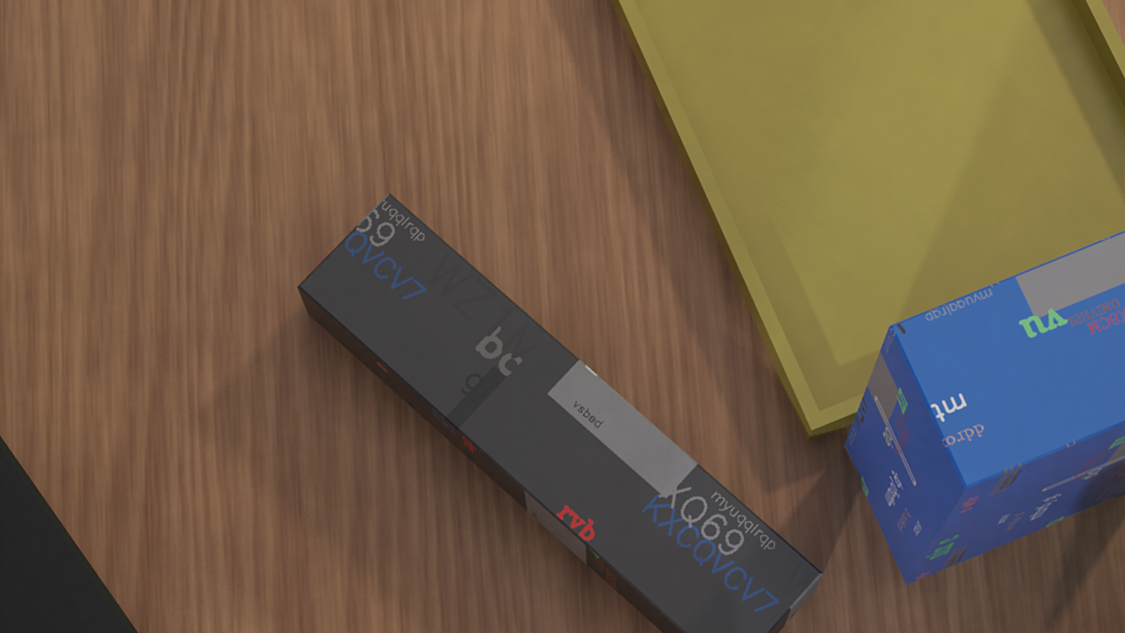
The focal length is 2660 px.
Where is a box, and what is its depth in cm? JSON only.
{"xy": [553, 432], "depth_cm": 92.7}
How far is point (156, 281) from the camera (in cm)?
98.4
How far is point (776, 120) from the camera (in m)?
0.994
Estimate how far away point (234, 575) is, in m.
0.954
